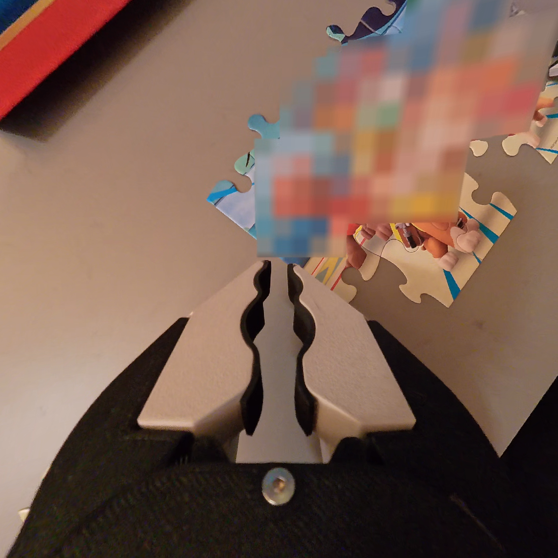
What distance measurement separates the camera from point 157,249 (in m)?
0.189

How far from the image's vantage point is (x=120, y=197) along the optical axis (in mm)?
193

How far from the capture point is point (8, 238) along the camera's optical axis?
18.7 centimetres

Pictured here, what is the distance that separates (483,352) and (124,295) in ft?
0.798

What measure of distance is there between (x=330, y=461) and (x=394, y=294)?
0.153 metres

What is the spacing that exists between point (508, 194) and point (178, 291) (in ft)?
0.794

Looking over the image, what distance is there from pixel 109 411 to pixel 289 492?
0.046 metres

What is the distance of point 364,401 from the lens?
67 millimetres

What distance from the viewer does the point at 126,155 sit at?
0.648 feet

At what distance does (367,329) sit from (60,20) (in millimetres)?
239

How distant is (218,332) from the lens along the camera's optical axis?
90 millimetres

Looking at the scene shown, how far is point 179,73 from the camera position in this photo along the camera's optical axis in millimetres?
207

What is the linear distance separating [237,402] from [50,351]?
0.570ft

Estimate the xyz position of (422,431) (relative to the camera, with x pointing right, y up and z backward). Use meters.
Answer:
(0.033, -0.035, -0.060)

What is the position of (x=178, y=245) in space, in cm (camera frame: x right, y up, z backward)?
(-6.6, 2.1, -19.0)

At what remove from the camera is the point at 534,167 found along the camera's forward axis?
205 millimetres

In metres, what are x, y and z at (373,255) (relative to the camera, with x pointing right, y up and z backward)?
(0.066, 0.015, -0.192)

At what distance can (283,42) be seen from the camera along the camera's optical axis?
0.700 ft
